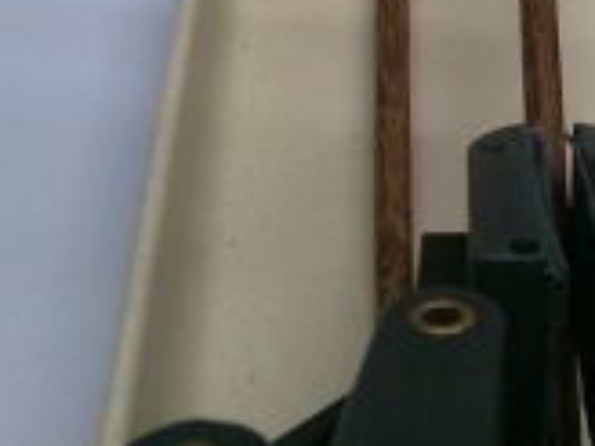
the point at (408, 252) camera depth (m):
0.125
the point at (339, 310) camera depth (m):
0.122
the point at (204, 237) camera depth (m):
0.125
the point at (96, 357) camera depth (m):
0.118
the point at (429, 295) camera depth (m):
0.074
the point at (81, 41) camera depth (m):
0.143
